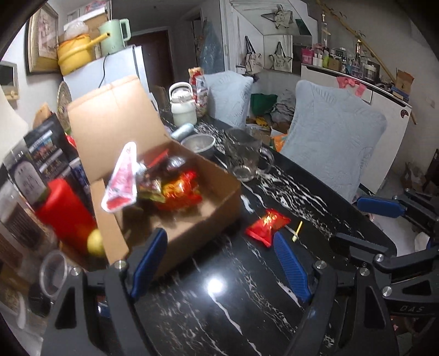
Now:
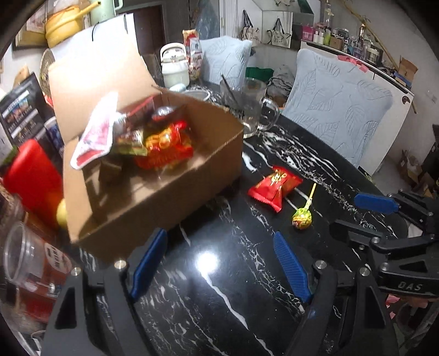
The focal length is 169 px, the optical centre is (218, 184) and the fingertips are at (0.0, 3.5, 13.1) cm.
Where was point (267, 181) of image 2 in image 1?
[260, 222]
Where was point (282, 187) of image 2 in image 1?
[272, 227]
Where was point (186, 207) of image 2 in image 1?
[197, 243]
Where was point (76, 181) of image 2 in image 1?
[107, 221]
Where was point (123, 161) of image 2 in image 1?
[143, 202]
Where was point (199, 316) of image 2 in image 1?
[205, 323]
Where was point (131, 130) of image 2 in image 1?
[150, 180]
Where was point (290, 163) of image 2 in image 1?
[283, 202]
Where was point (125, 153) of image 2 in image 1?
[146, 198]
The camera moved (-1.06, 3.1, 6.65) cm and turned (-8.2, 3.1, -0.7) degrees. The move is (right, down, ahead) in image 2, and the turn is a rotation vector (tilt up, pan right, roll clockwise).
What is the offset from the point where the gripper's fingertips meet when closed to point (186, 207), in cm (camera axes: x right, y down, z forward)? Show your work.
Same point in image 1: (197, 243)
Lens distortion: too large to triangulate
Depth ≈ 20.2 cm
Right of the camera ≈ -4.0 cm
Down from the camera ≈ 2.7 cm
Offset = (right, down, depth) - fingertips = (-4.0, 2.7, 20.2) - (0.0, 3.5, 13.1) = (-4.0, -0.8, 7.1) cm
Between the fingers? no
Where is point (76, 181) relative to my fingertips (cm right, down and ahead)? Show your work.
Same point in image 1: (107, 221)
Lens distortion: too large to triangulate
Depth ≈ 14.9 cm
Right of the camera ≈ -17.2 cm
Down from the camera ≈ -0.4 cm
Offset = (right, down, depth) - fingertips = (-17.2, -0.4, 14.9) - (0.0, 3.5, 13.1) = (-17.2, -3.9, 1.8) cm
Between the fingers? no
